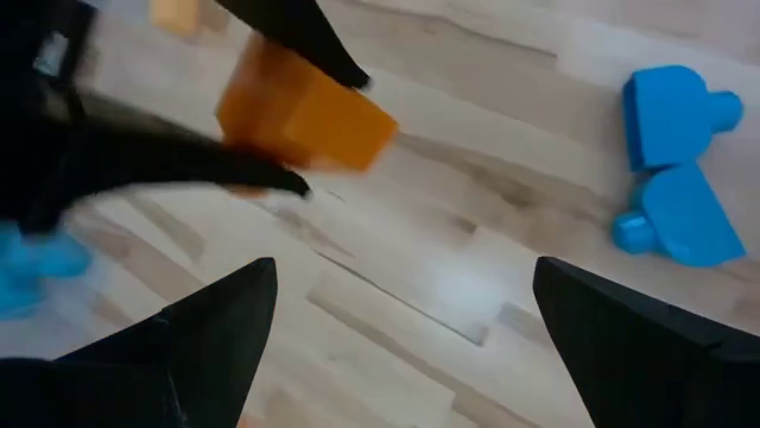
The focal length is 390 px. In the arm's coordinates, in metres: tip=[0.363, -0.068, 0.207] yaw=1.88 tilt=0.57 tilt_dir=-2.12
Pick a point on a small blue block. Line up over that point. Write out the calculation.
Small blue block: pixel (677, 113)
Where the gripper would land: (496, 249)
Offset right in the picture ≈ 0.115 m
Offset up in the picture ≈ 0.088 m
Picture right, in the arm's axes = (cos(yaw), sin(yaw)) = (cos(1.88), sin(1.88)) = (-0.304, 0.953)
Picture up, in the arm's axes = (-sin(yaw), cos(yaw)) = (-0.953, -0.304)
Move = offset right · picture right + offset up · picture up = 0.115 · (-0.304, 0.953) + 0.088 · (-0.953, -0.304) = (-0.119, 0.083) m
Target = tip + move = (0.363, -0.068) + (-0.119, 0.083) = (0.244, 0.015) m
Length of the move = √((-0.119)² + 0.083²) = 0.145 m
Lined up before moving (within 0.02 m)? 0.145 ≥ 0.02, so no
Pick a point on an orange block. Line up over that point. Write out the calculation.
Orange block: pixel (291, 114)
Where the gripper would land: (496, 249)
Offset right in the picture ≈ -0.027 m
Offset up in the picture ≈ 0.043 m
Picture right, in the arm's axes = (cos(yaw), sin(yaw)) = (cos(1.88), sin(1.88)) = (-0.304, 0.953)
Picture up, in the arm's axes = (-sin(yaw), cos(yaw)) = (-0.953, -0.304)
Move = offset right · picture right + offset up · picture up = -0.027 · (-0.304, 0.953) + 0.043 · (-0.953, -0.304) = (-0.033, -0.039) m
Target = tip + move = (0.363, -0.068) + (-0.033, -0.039) = (0.330, -0.107) m
Length of the move = √((-0.033)² + (-0.039)²) = 0.051 m
Lined up before moving (within 0.02 m)? 0.051 ≥ 0.02, so no
